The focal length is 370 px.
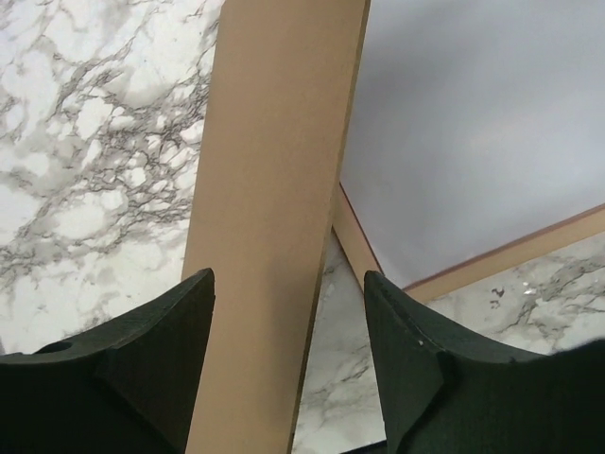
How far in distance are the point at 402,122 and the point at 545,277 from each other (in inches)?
7.29

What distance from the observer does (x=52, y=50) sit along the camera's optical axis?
45.7 cm

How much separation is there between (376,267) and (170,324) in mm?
272

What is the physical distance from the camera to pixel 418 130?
34.0cm

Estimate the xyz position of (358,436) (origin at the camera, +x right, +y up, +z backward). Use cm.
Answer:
(5.2, -20.2, -36.3)

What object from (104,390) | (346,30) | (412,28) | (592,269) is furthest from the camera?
(412,28)

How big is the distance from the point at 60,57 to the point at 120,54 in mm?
90

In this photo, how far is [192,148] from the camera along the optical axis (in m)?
0.41

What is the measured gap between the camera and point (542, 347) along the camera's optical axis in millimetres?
317

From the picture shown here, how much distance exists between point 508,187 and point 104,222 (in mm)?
435

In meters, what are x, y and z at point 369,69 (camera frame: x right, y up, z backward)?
(0.060, 0.154, -0.351)

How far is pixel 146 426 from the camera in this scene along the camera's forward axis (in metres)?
0.08

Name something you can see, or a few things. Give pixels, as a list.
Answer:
- board (274, 142)

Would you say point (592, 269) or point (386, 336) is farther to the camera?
point (592, 269)

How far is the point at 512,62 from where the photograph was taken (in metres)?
0.32

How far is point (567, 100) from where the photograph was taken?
307 mm

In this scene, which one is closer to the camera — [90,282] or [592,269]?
[592,269]

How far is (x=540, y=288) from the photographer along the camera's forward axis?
1.039 ft
